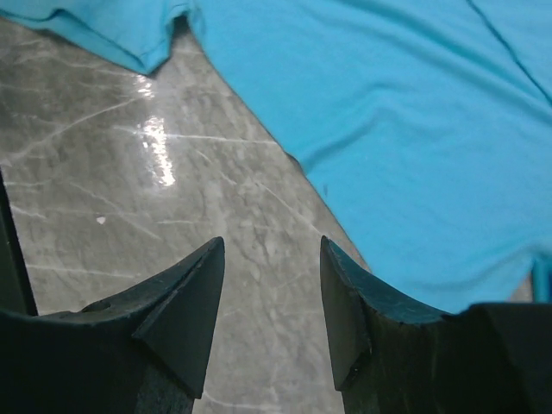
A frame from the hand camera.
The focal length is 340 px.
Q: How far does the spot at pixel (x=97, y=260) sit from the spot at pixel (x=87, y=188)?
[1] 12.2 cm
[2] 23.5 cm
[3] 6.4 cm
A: 3
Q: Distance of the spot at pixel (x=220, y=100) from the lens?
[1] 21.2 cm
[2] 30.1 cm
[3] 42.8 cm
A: 2
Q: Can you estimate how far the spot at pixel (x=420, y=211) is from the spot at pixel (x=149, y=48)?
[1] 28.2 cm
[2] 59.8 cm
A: 1
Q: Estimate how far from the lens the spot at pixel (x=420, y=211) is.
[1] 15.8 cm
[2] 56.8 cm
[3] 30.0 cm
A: 3
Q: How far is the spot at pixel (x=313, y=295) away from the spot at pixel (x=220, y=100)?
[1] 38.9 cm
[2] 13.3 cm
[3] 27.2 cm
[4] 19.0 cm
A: 4
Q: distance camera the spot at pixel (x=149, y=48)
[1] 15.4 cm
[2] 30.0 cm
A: 2
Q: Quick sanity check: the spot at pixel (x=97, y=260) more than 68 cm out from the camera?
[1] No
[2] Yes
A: 1
